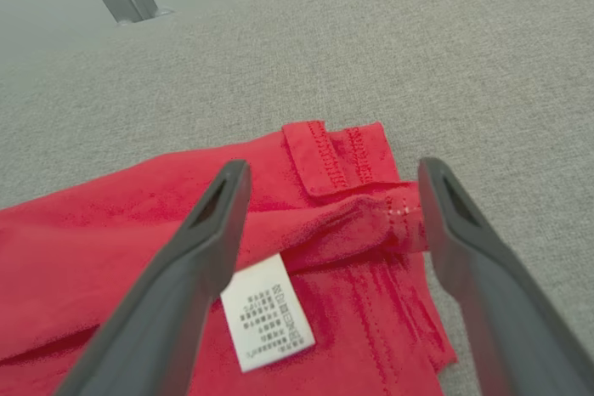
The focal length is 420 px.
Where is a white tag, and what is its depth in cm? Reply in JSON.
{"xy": [267, 319], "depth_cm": 14.0}
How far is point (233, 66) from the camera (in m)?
0.29
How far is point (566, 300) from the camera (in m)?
0.15
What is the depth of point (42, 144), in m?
0.27
